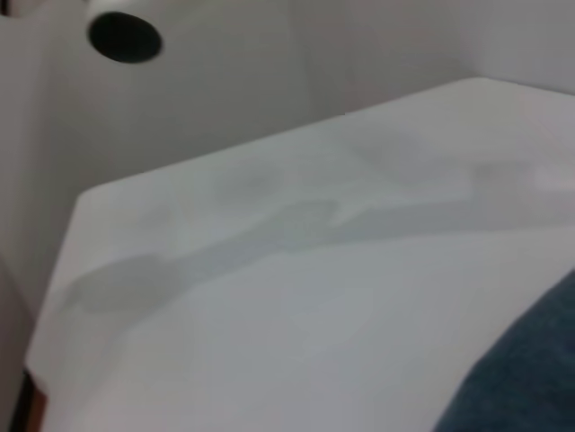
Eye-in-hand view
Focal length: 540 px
(1) Range to the spot at pixel (179, 212)? No need to be exact.
Solution: From the viewpoint of this photo, the spot at pixel (179, 212) is 55 cm away.
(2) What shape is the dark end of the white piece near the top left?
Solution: It's a rounded oval.
(3) Does the gap between the lens and the spot at pixel (236, 298) exceed 20 cm? Write 1 for yes and 0 for no.
Solution: 1
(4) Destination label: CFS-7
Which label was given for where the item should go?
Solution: CFS-7
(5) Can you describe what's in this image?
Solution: A blurry view of a plain white surface with soft grey shadows across it, a white piece with a dark round end at the top left, and something dark blue at the lower right.
(6) how far away is the white table at pixel (296, 307) from the camera in this shot
No need to be exact.
Solution: The white table at pixel (296, 307) is at a depth of 35 cm.
(7) Which is closer to where the photo was taken from, the spot at pixel (409, 271) or the spot at pixel (137, 141)?
Solution: Depth-wise, of the spot at pixel (409, 271) and the spot at pixel (137, 141), the nearer is the spot at pixel (409, 271).
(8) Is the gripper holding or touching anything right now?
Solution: No, I don't see anything being held or touched.
